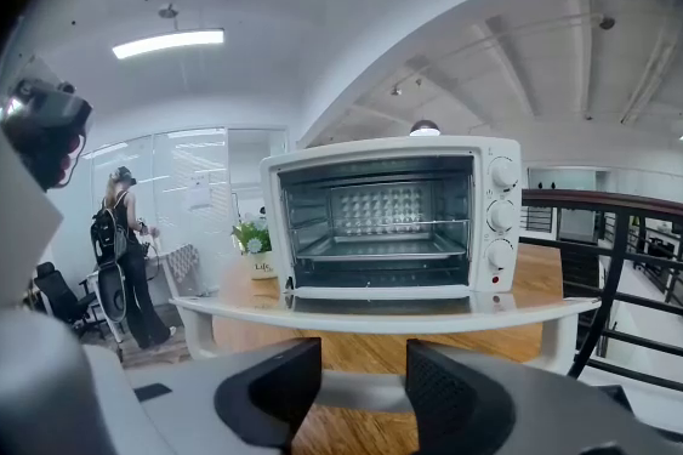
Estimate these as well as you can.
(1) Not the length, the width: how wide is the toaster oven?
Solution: approx. 253mm
